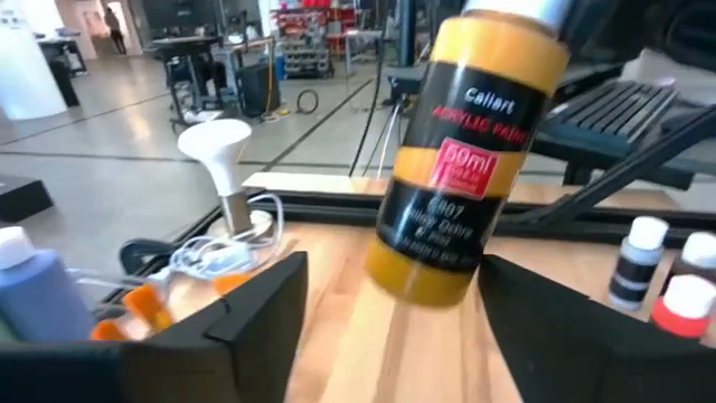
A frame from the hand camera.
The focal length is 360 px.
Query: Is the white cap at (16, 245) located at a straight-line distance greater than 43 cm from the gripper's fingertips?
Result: No.
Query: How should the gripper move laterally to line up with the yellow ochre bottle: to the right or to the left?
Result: Right.
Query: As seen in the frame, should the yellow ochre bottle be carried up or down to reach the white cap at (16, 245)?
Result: Down.
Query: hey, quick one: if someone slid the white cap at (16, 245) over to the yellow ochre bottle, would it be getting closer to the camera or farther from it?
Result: Closer.
